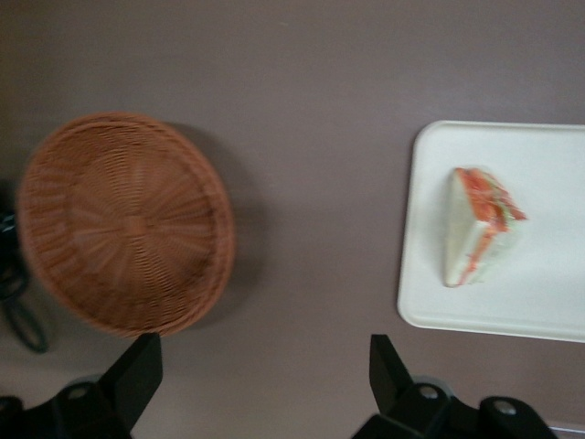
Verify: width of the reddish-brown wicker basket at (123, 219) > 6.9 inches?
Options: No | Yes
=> Yes
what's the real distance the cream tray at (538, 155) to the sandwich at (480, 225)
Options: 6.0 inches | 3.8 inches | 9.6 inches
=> 6.0 inches
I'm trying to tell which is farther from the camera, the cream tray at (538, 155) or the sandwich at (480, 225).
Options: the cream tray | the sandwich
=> the cream tray
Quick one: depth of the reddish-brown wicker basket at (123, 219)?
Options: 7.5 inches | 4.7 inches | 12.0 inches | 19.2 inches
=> 19.2 inches
